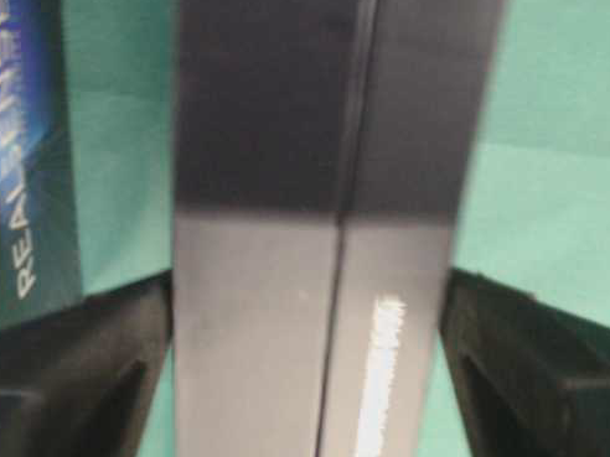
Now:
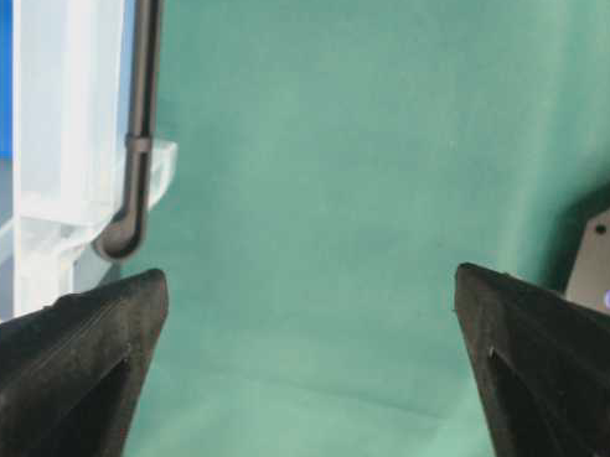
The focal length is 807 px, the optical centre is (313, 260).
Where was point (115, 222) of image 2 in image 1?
out of view
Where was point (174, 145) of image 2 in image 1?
out of view
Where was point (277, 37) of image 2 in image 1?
out of view
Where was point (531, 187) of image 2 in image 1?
out of view
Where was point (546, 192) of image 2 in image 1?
out of view
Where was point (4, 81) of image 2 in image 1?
out of view
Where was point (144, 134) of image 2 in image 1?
out of view
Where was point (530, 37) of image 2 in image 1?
out of view
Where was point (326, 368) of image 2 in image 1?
out of view
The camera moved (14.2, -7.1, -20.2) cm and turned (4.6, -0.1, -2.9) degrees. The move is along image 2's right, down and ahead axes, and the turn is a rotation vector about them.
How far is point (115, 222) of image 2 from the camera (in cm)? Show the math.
In image 1: out of view, so can't triangulate
Estimated depth ≈ 29.9 cm
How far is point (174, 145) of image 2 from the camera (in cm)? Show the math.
In image 1: out of view, so can't triangulate
Estimated depth ≈ 39.1 cm
